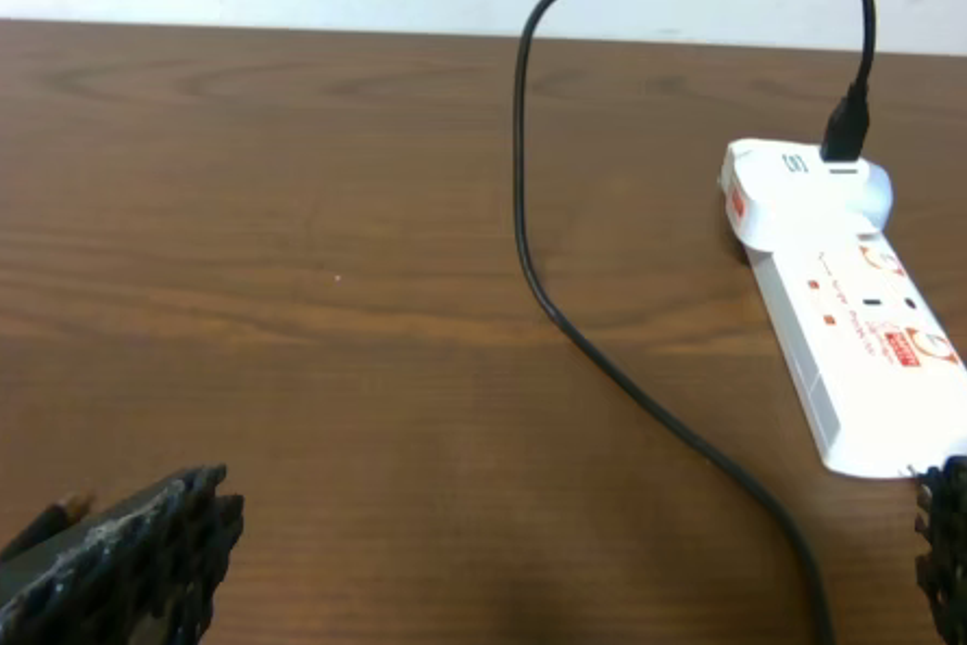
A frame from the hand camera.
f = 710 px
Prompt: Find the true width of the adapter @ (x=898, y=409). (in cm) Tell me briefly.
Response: The adapter @ (x=898, y=409) measures 5.8 cm across.

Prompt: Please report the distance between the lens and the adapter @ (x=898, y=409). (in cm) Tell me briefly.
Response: The adapter @ (x=898, y=409) has a depth from the camera of 23.9 cm.

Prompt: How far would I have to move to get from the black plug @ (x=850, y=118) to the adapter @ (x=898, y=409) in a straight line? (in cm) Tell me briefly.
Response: The distance separating the black plug @ (x=850, y=118) and the adapter @ (x=898, y=409) is roughly 13.2 cm.

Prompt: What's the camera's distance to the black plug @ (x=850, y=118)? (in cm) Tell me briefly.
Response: The z-distance from the camera to the black plug @ (x=850, y=118) is 30.4 cm.

